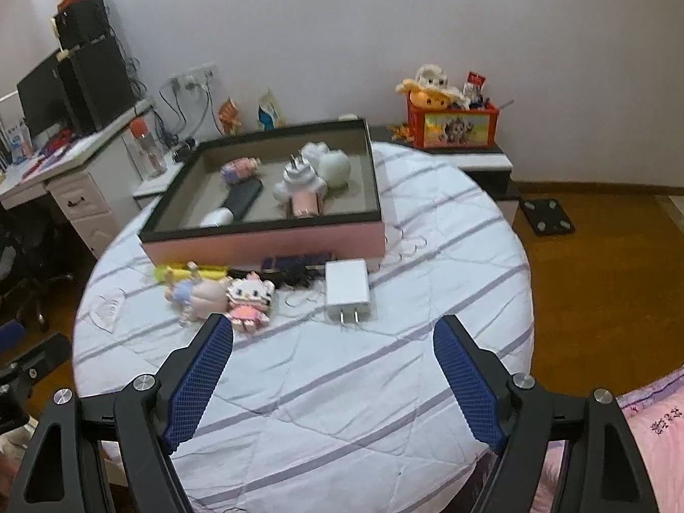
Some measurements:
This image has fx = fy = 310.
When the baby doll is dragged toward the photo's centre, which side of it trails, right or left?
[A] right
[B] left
B
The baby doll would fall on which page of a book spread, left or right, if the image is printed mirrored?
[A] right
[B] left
A
